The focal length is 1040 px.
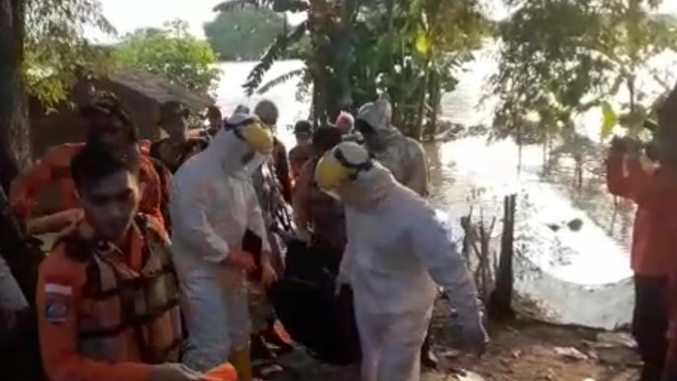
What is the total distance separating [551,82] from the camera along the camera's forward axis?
13.2 meters

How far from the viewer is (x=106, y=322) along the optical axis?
10.1 feet

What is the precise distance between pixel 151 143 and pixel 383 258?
136 inches

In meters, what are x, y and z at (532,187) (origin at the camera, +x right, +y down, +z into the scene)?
(4.90, -0.08, 26.60)

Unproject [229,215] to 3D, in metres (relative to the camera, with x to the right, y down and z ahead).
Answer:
(-0.60, 0.14, 5.72)

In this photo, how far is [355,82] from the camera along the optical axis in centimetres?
2137

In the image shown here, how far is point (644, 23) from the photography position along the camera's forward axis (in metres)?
13.0

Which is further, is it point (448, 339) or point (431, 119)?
point (431, 119)

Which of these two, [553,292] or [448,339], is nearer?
[448,339]

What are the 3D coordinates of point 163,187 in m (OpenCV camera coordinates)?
(-1.13, -0.02, 6.72)

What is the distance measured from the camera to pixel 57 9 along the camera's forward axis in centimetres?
1121

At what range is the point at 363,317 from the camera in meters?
5.42

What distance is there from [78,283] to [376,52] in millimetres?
17561

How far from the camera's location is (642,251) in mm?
6453

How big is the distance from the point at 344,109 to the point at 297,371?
13.5 meters

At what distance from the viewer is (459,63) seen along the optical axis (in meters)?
24.7

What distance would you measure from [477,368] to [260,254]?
232 cm

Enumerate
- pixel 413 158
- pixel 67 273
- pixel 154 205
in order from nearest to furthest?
1. pixel 67 273
2. pixel 154 205
3. pixel 413 158

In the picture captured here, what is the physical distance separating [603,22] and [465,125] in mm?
23669

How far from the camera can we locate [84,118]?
506 centimetres

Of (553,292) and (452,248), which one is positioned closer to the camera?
(452,248)

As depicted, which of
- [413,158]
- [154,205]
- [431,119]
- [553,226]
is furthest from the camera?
[431,119]

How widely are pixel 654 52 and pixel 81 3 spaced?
24.0 feet
